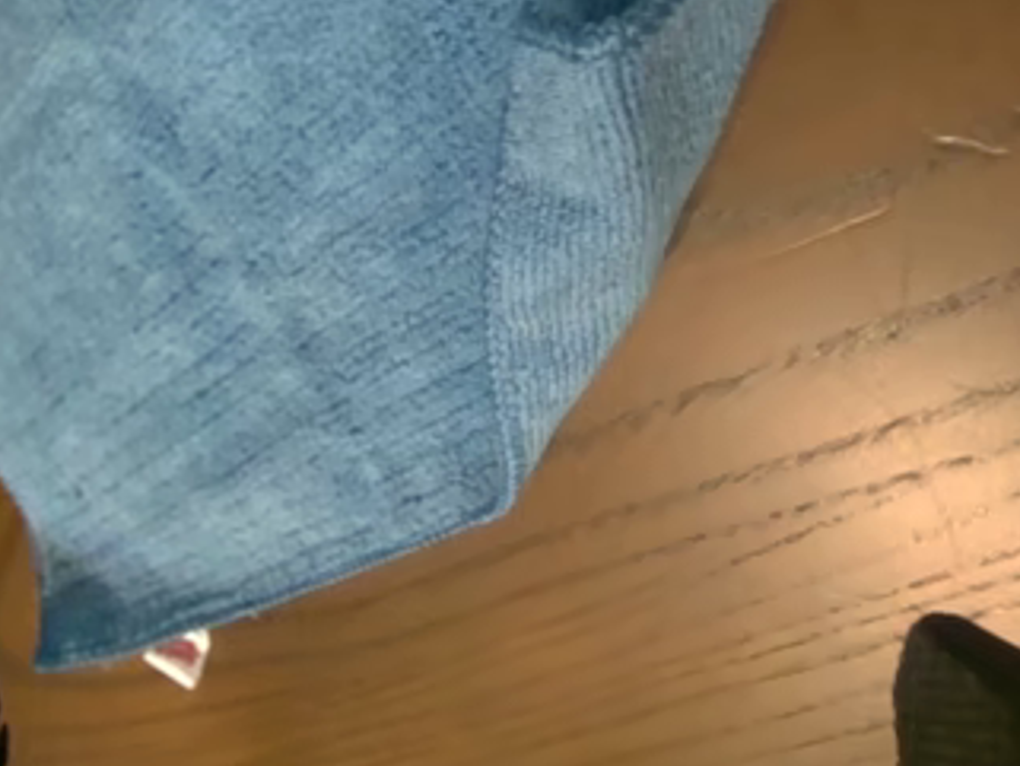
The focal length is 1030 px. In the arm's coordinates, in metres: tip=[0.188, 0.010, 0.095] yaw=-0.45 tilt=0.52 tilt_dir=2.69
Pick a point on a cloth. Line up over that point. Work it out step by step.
Cloth: at (233, 49)
Where the gripper would land: (741, 301)
Gap right in the picture ~ -0.112 m
Gap up in the picture ~ 0.034 m
Picture right, in the arm's axes = (cos(yaw), sin(yaw)) = (cos(-0.45), sin(-0.45)) = (0.900, -0.435)
Picture up, in the arm's axes = (-sin(yaw), cos(yaw)) = (0.435, 0.900)
Move = gap right * picture right + gap up * picture up = -0.112 * (0.900, -0.435) + 0.034 * (0.435, 0.900) = (-0.086, 0.079) m
Target = tip + move = (0.188, 0.010) + (-0.086, 0.079) = (0.102, 0.089) m
Distance to move = sqrt((-0.086)**2 + 0.079**2) = 0.117 m
Lined up to begin with (within 0.02 m)? 0.117 >= 0.02, so no
